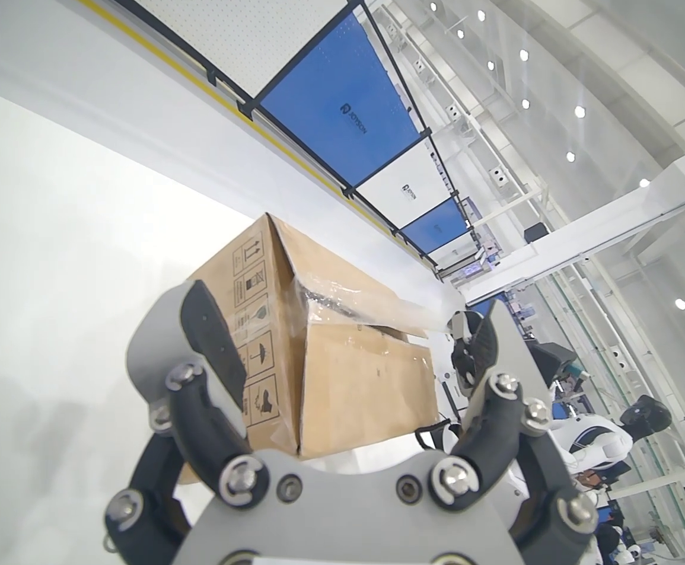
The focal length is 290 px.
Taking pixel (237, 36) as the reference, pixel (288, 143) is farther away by 0.87m.
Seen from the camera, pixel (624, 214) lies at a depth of 6.22m.
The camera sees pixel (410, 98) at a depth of 2.67m.
